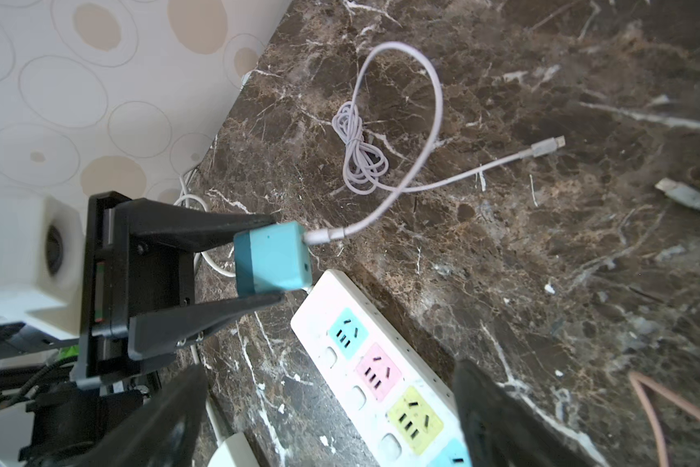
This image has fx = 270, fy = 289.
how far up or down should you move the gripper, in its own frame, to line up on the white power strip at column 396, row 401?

14.3 centimetres down

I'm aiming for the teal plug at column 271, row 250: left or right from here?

left

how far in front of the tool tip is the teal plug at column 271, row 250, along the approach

8.3 centimetres

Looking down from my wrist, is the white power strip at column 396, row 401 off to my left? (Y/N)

N

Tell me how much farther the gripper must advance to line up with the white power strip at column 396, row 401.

7.8 centimetres

